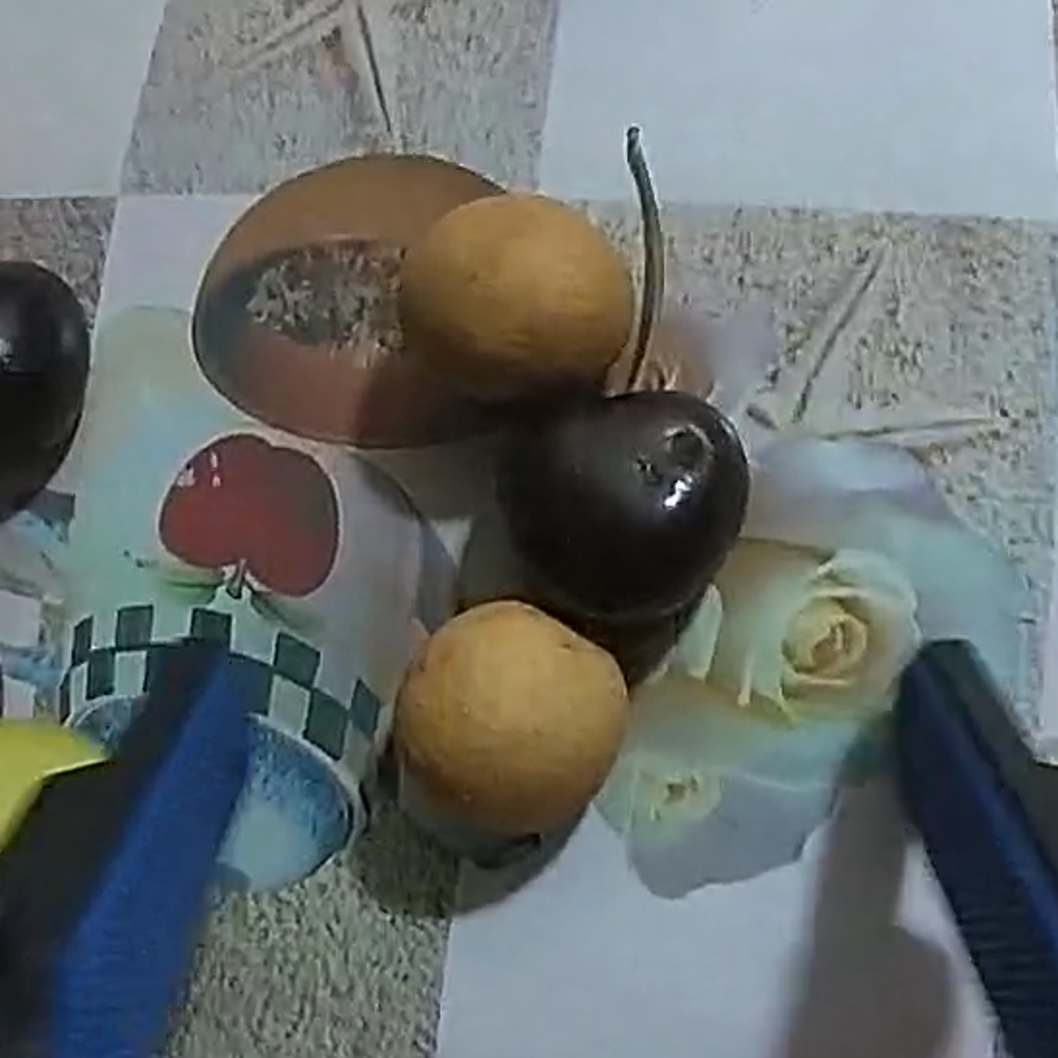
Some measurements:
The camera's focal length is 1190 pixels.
the bench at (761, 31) vs the tan round fruit farther ... bench
grip width for the tan round fruit (millimetres) ... 23
the dark plum depth (millimetres) ... 122
